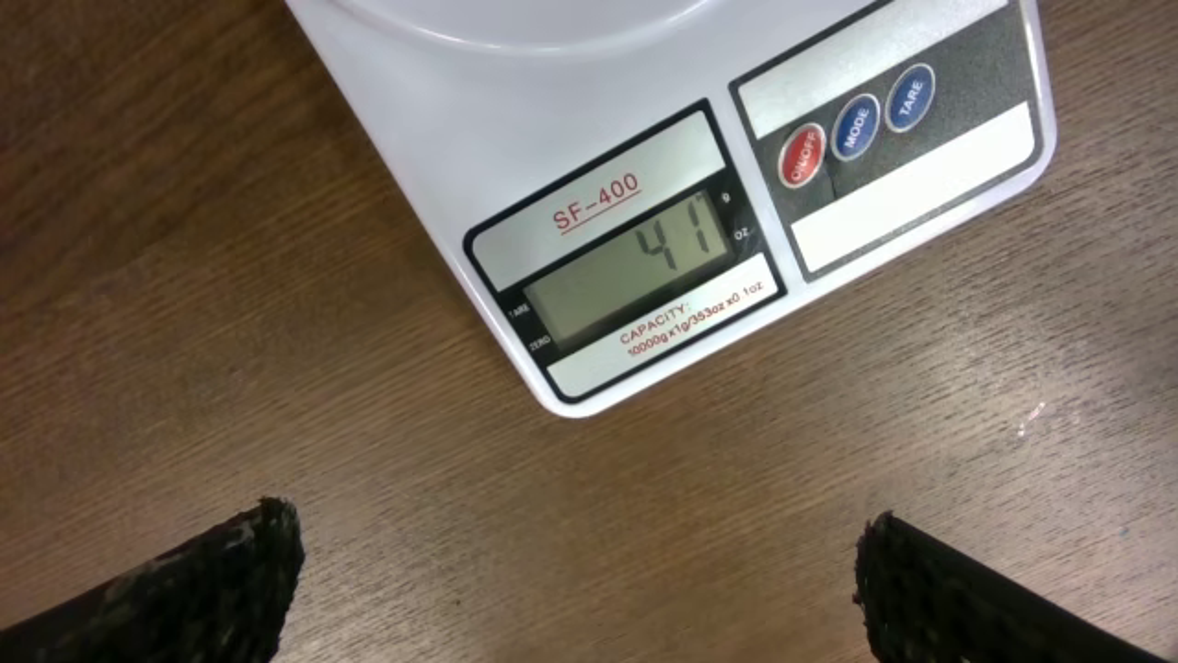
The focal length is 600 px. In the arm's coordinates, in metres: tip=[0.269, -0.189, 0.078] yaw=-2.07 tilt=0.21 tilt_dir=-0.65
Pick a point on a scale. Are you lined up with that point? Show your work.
Scale: at (669, 159)
Going straight down, the gripper lands at: (578, 391)
Gap right in the picture: about 0.022 m
Gap up in the picture: about 0.062 m
Picture right, in the arm's axes = (cos(yaw), sin(yaw)) = (cos(-2.07), sin(-2.07)) = (-0.479, -0.878)
Picture up, in the arm's axes = (-sin(yaw), cos(yaw)) = (0.878, -0.479)
Move = gap right * picture right + gap up * picture up = 0.022 * (-0.479, -0.878) + 0.062 * (0.878, -0.479) = (0.044, -0.049) m
Target = tip + move = (0.269, -0.189) + (0.044, -0.049) = (0.313, -0.238) m
Length of the move = sqrt(0.044^2 + (-0.049)^2) = 0.066 m
Lined up (within 0.02 m)? 0.066 >= 0.02, so no
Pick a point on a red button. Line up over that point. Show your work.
Red button: at (803, 150)
Going straight down, the gripper lands at: (578, 391)
Gap right in the picture: about 0.056 m
Gap up in the picture: about 0.065 m
Picture right, in the arm's axes = (cos(yaw), sin(yaw)) = (cos(-2.07), sin(-2.07)) = (-0.479, -0.878)
Picture up, in the arm's axes = (-sin(yaw), cos(yaw)) = (0.878, -0.479)
Move = gap right * picture right + gap up * picture up = 0.056 * (-0.479, -0.878) + 0.065 * (0.878, -0.479) = (0.030, -0.080) m
Target = tip + move = (0.269, -0.189) + (0.030, -0.080) = (0.299, -0.269) m
Length of the move = sqrt(0.030^2 + (-0.080)^2) = 0.085 m
Lined up already (within 0.02 m)? 0.085 >= 0.02, so no
